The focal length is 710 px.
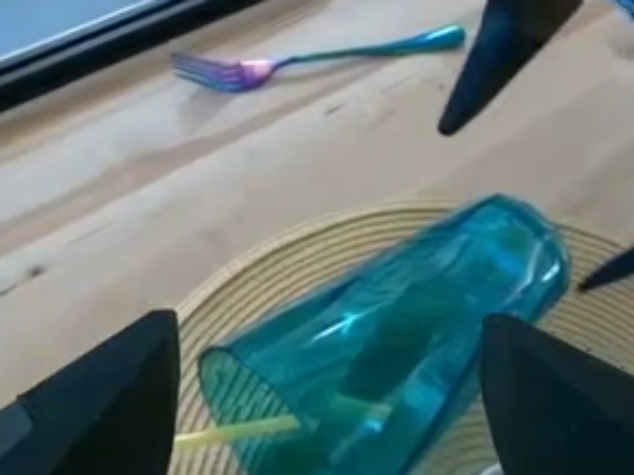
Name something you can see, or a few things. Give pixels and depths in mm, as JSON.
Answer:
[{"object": "iridescent fork", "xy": [318, 59], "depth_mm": 473}]

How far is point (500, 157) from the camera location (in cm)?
44.1

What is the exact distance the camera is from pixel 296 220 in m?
0.40

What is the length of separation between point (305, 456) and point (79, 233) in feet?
0.57

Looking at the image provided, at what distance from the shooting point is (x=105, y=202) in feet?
1.29

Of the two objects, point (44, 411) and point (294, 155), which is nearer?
point (44, 411)

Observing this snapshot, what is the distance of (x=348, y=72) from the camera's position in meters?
0.47

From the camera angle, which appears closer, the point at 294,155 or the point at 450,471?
the point at 450,471

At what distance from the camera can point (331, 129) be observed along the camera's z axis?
1.444ft

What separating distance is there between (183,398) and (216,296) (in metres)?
0.06

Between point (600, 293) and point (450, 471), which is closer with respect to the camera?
point (450, 471)

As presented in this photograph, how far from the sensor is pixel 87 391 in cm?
7.5

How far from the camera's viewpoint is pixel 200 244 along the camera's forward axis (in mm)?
385

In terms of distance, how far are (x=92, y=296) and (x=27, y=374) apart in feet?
0.17

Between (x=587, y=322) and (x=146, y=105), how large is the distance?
288 millimetres

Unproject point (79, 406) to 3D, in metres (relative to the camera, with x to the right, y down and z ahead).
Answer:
(-0.025, 0.017, 0.071)

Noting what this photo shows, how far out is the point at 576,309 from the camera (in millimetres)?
384

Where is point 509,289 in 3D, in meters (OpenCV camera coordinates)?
(0.083, 0.022, 0.311)
